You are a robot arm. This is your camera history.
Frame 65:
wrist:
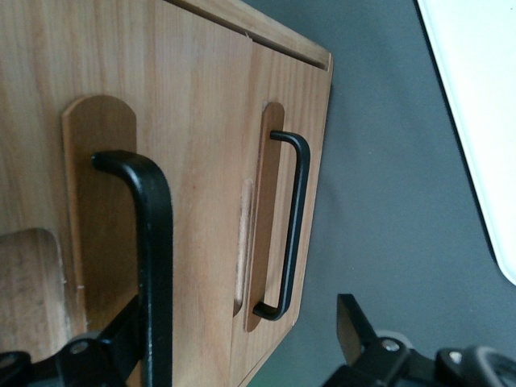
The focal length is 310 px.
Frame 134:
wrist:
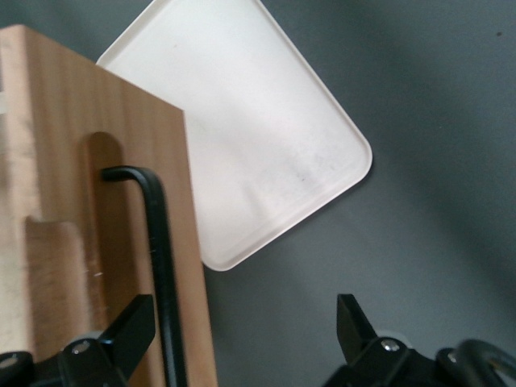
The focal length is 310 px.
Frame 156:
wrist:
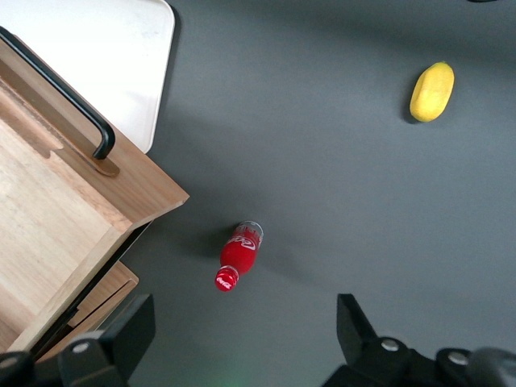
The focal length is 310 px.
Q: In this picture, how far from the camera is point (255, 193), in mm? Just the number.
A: 574
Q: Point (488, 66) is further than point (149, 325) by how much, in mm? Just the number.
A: 354
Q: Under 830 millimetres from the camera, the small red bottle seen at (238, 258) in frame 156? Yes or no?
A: yes
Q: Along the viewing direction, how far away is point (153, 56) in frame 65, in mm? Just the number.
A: 136
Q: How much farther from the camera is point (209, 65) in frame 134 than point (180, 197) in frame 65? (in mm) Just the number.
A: 269
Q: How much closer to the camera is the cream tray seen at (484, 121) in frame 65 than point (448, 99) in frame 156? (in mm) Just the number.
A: 225
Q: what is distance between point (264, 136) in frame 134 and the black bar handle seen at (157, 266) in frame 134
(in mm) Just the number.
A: 294
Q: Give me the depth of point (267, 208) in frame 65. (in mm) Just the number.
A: 265
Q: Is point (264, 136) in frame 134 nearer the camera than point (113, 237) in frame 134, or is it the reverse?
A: point (113, 237) in frame 134
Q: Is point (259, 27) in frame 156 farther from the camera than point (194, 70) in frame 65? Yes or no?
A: yes
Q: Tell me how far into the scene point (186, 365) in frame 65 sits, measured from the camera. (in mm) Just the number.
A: 211
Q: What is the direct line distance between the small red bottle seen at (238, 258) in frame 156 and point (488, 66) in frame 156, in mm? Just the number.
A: 497
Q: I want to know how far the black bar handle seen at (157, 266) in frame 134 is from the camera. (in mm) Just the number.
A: 153
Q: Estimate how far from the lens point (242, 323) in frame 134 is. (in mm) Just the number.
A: 439
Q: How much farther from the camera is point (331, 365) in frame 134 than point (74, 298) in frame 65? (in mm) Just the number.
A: 279
